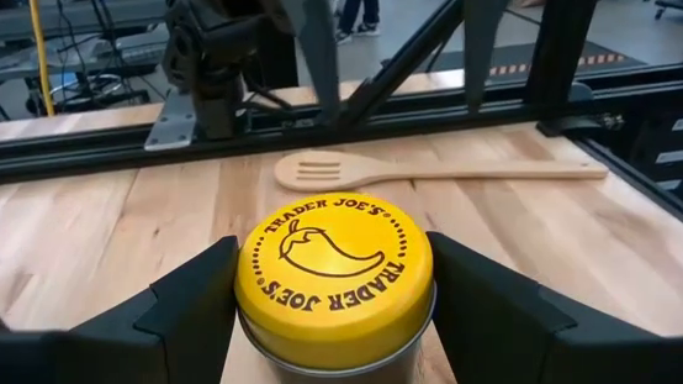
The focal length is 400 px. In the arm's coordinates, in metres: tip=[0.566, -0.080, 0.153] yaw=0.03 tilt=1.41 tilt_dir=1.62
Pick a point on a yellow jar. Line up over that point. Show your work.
Yellow jar: pixel (333, 282)
Spot straight below the gripper: (336, 254)
Gap right in the picture ≈ -0.002 m
Gap up in the picture ≈ -0.022 m
Picture right, in the arm's axes = (cos(yaw), sin(yaw)) = (cos(0.03), sin(0.03)) = (1.000, 0.030)
Picture up, in the arm's axes = (-sin(yaw), cos(yaw)) = (-0.030, 1.000)
Move = gap right × picture right + gap up × picture up = -0.002 × (1.000, 0.030) + (-0.022) × (-0.030, 1.000) = (-0.001, -0.022) m
Target = tip + move = (0.566, -0.080) + (-0.001, -0.022) = (0.565, -0.102) m
Distance to move = √((-0.001)² + (-0.022)²) = 0.022 m
Lined up before the move (within 0.02 m)? 0.022 ≥ 0.02, so no
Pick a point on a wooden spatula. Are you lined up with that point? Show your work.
Wooden spatula: pixel (432, 172)
Spot straight below the gripper: (336, 254)
Gap right in the picture ≈ 0.102 m
Gap up in the picture ≈ 0.247 m
Picture right, in the arm's axes = (cos(yaw), sin(yaw)) = (cos(0.03), sin(0.03)) = (1.000, 0.030)
Picture up, in the arm's axes = (-sin(yaw), cos(yaw)) = (-0.030, 1.000)
Move = gap right × picture right + gap up × picture up = 0.102 × (1.000, 0.030) + 0.247 × (-0.030, 1.000) = (0.095, 0.250) m
Target = tip + move = (0.566, -0.080) + (0.095, 0.250) = (0.661, 0.170) m
Distance to move = √(0.095² + 0.250²) = 0.267 m
Lined up (within 0.02 m)? 0.267 ≥ 0.02, so no
